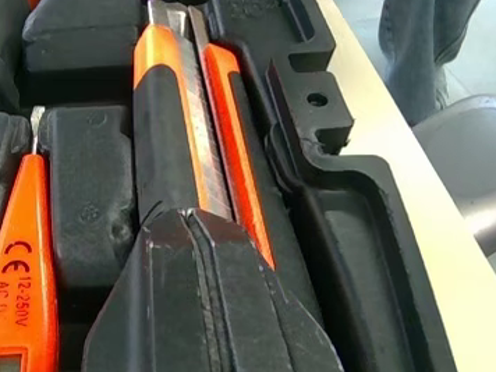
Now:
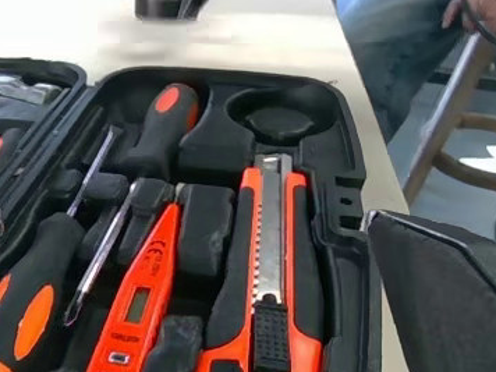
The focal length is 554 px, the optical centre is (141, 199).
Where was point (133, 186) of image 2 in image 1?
out of view
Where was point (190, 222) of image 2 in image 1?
[65, 189]
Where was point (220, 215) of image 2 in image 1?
[114, 164]
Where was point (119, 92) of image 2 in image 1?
out of view
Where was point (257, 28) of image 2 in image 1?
out of view
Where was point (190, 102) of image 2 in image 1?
out of view
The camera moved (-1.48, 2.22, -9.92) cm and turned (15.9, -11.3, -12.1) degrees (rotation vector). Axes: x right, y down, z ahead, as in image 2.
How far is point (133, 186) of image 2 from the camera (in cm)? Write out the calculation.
Same point in image 1: out of view, so can't triangulate
Estimated depth ≈ 25.3 cm
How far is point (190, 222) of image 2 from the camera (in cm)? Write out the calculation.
Same point in image 1: (65, 189)
Lens distortion: small
With the camera's turn undone = (65, 189) rotated by (-15.9, 11.3, 12.1) degrees = (161, 340)
Shift in y = 340 - 222 = 118 px
Pixels from centre = 340 - 199 = 141 px
Depth = (focal length × move down - pixels from centre × move ahead) / shift = (554 × 2.22 - 141 × (-9.92)) / 118 = (1229.88 - (-1398.72)) / 118 = 2628.6 / 118 = 22.3 cm
